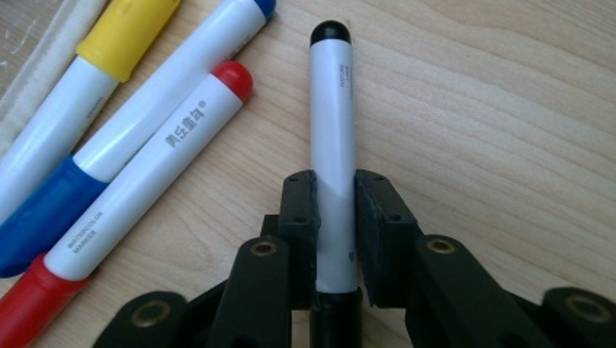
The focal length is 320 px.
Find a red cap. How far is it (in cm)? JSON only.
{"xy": [234, 76], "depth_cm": 10.7}
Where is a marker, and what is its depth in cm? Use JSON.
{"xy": [57, 277], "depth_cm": 10.0}
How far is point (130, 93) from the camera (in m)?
0.118
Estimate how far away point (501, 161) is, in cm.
11.2
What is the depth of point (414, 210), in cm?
11.1
